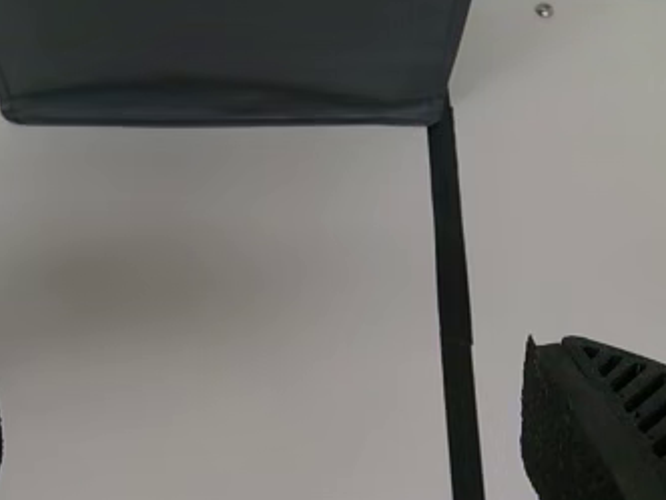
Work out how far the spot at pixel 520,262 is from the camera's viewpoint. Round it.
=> 0.50 m
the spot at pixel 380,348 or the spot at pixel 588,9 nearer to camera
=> the spot at pixel 380,348
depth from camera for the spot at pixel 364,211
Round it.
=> 0.51 m
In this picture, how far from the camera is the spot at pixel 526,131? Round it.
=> 0.55 m
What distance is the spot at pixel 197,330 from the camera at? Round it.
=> 0.46 m
